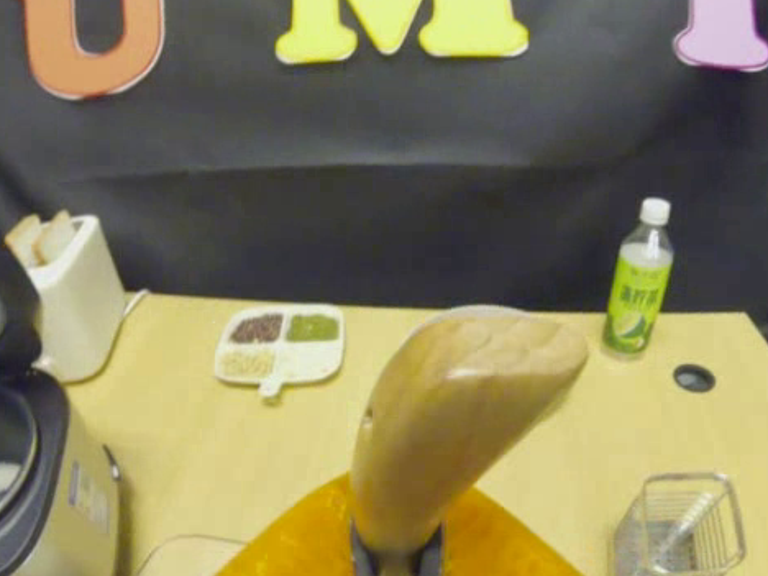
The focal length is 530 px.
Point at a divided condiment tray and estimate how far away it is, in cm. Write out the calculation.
Position in the image: (281, 343)
Opposite edges: (215, 352), (342, 352)
Span in the image = 342 - 215 = 127 px
Real span ~ 16.4 cm
Distance from the camera = focal length * real span / span in the image = 530 * 16.4 / 127 = 68.4 cm
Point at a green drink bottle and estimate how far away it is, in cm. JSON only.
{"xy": [635, 279], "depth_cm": 55.0}
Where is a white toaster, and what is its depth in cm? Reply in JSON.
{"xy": [77, 296], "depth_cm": 58.8}
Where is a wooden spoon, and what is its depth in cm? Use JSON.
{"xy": [463, 416], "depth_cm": 7.8}
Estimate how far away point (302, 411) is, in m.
0.563
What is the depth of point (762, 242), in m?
0.737
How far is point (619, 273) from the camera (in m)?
0.572
